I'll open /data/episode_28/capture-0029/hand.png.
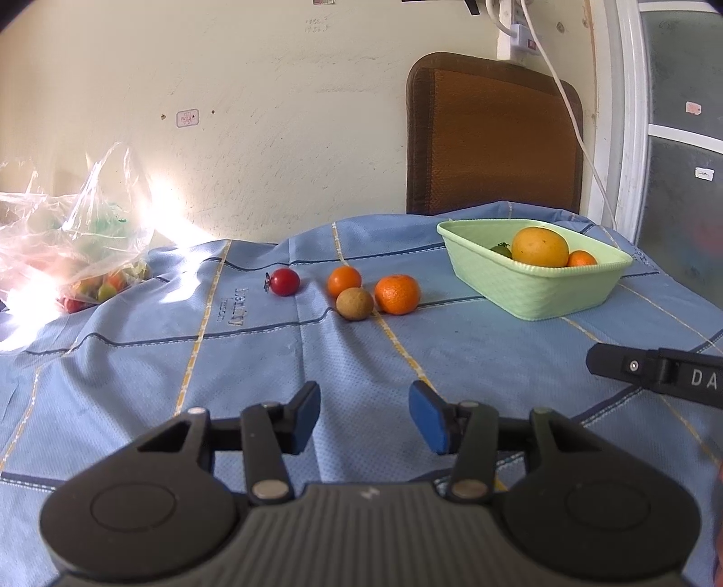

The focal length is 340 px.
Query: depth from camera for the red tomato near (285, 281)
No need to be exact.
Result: 0.31 m
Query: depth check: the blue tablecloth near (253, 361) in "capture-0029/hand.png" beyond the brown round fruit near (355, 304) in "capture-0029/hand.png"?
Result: nope
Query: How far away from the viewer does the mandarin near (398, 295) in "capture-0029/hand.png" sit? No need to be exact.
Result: 0.27 m
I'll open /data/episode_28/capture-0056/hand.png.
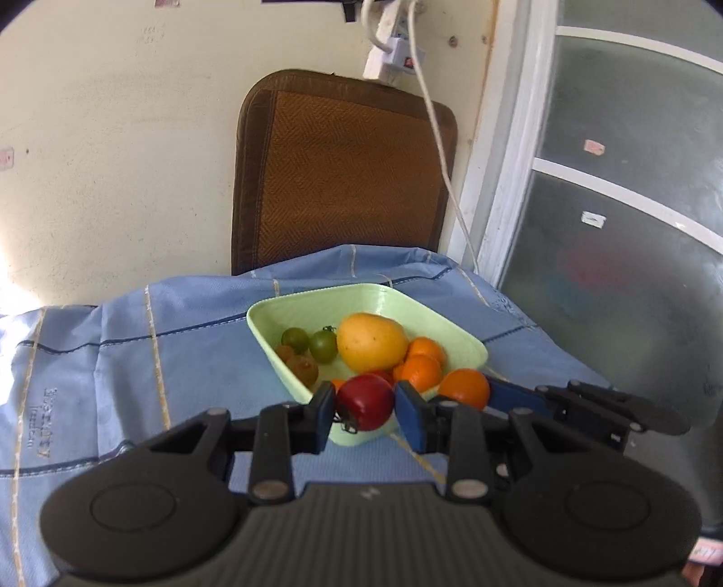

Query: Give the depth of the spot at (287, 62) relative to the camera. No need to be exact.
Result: 0.33 m
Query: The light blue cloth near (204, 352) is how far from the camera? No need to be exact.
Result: 0.30 m
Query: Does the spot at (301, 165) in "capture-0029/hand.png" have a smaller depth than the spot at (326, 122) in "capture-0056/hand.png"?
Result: nope
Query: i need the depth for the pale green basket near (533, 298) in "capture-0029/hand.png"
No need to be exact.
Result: 0.25 m
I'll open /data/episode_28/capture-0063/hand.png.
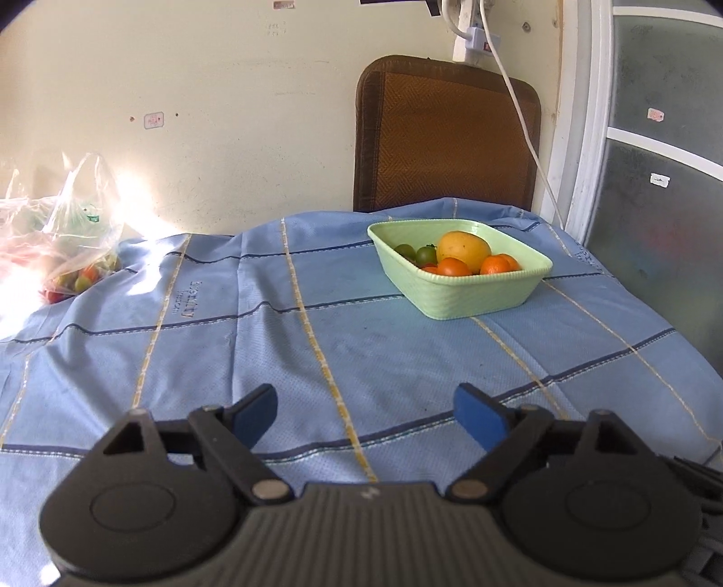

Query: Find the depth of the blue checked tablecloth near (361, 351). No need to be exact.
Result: 0.27 m
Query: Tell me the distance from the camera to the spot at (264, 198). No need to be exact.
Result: 0.50 m
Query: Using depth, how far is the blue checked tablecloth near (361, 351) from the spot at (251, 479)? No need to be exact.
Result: 0.21 m
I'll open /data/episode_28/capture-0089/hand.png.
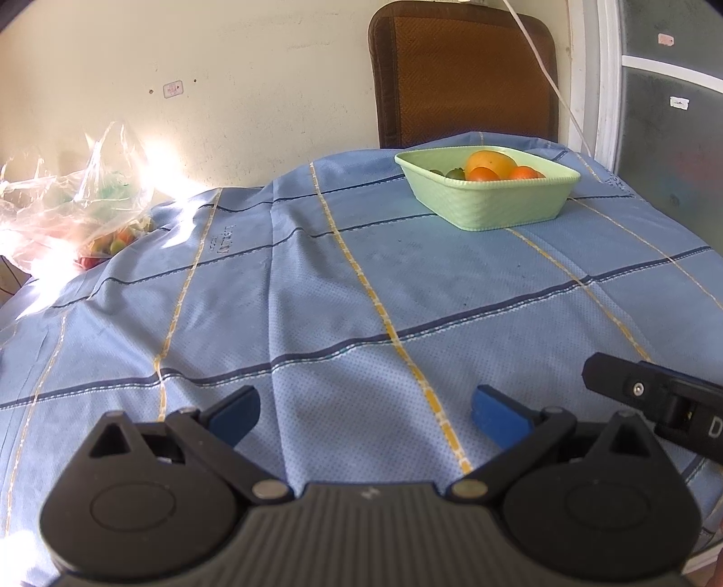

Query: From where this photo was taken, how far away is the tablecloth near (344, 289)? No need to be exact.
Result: 0.24 m
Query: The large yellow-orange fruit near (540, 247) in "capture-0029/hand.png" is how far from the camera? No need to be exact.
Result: 0.30 m
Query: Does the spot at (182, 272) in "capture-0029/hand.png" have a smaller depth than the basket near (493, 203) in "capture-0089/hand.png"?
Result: nope
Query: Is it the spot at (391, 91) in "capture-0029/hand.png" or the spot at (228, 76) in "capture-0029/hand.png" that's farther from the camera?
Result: the spot at (391, 91) in "capture-0029/hand.png"
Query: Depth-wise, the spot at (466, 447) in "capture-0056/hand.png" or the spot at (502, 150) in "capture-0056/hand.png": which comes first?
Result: the spot at (466, 447) in "capture-0056/hand.png"
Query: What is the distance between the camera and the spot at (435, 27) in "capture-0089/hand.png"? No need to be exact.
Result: 0.38 m
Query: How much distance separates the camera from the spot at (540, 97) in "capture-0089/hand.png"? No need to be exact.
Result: 0.49 m
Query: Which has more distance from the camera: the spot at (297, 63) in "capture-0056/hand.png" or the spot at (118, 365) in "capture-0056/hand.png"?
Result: the spot at (297, 63) in "capture-0056/hand.png"
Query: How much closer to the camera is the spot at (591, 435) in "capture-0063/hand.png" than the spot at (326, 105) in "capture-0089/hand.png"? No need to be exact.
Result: 0.39 m
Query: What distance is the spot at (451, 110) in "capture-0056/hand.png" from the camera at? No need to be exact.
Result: 0.49 m
